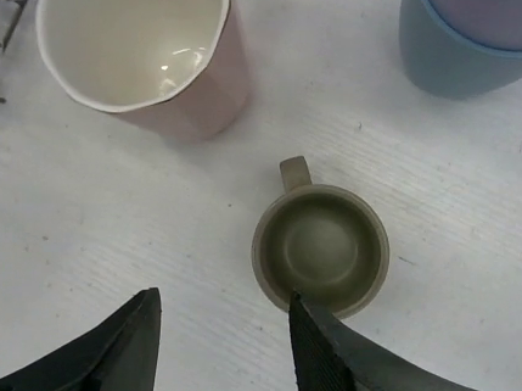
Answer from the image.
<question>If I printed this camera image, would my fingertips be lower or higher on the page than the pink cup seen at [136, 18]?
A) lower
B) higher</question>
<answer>A)</answer>
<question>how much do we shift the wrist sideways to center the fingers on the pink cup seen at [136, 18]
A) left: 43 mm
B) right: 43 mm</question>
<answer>A)</answer>
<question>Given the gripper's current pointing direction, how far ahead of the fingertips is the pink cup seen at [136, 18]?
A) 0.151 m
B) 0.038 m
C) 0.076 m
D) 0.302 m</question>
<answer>A)</answer>
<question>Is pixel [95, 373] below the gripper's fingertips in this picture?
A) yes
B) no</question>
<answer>A)</answer>
